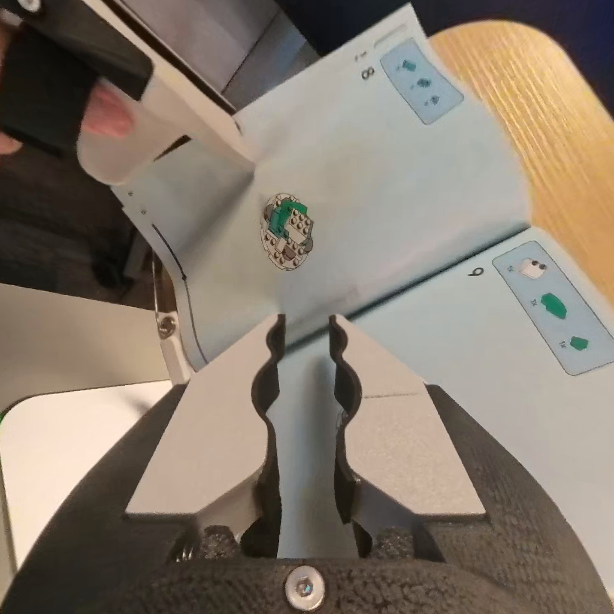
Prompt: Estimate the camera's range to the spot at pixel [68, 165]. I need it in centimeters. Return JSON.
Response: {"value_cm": 134.9}

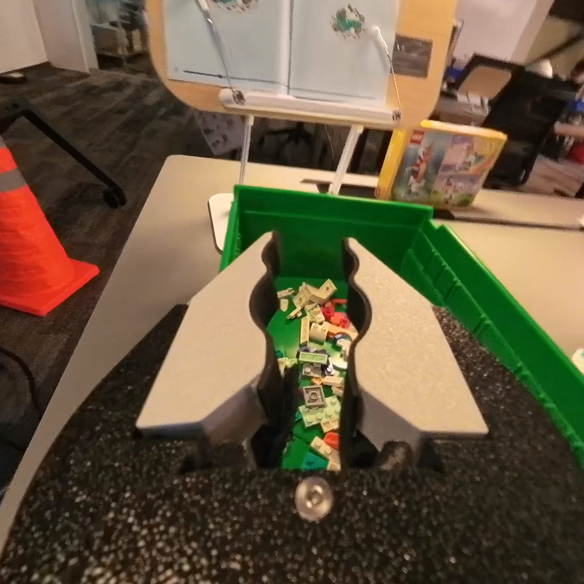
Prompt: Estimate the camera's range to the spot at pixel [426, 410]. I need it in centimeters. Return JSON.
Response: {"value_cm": 6.7}

